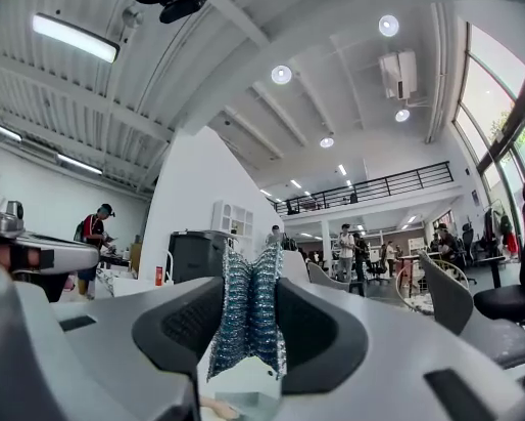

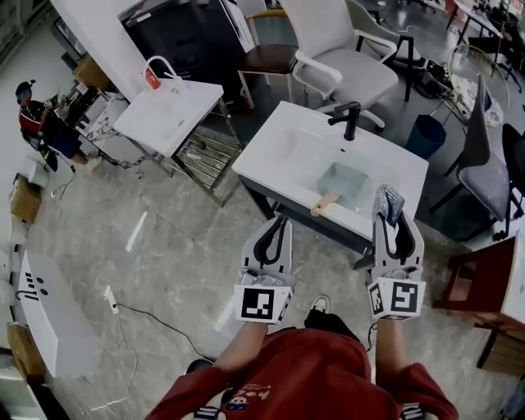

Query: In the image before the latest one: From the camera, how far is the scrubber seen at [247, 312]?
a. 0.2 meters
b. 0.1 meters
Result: b
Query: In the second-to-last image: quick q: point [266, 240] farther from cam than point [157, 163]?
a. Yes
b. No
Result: a
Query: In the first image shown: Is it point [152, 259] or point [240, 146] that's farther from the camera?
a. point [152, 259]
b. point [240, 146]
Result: b
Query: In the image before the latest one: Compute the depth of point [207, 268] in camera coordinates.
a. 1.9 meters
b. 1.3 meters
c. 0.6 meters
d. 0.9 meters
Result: b
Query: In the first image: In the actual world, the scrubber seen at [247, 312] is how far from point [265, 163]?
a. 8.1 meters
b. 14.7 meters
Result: a
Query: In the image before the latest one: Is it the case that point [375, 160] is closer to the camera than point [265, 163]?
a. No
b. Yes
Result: b
